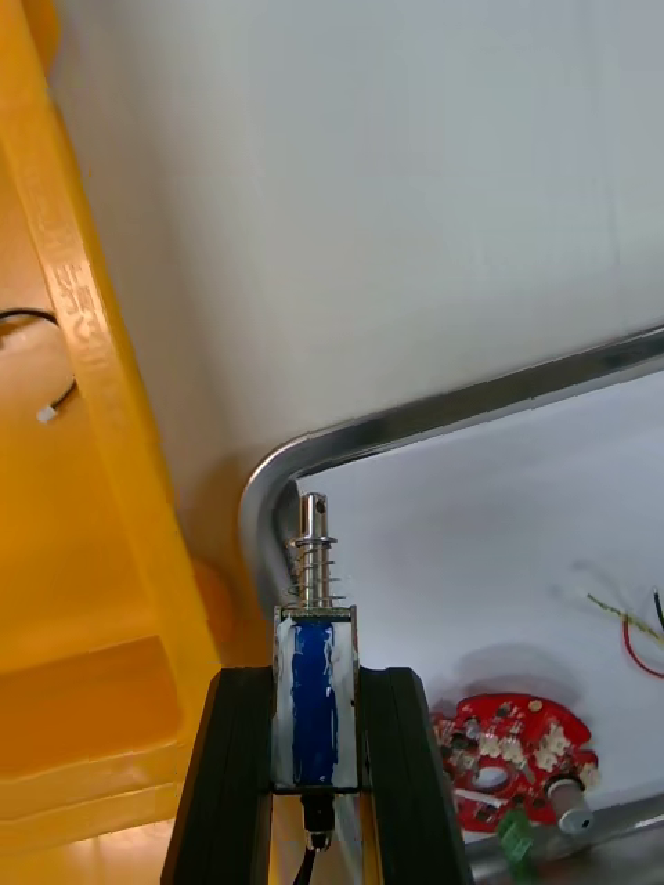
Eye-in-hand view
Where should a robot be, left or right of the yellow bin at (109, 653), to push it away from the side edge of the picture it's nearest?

left

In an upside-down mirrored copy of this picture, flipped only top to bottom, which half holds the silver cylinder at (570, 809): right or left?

right

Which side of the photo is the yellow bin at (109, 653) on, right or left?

left

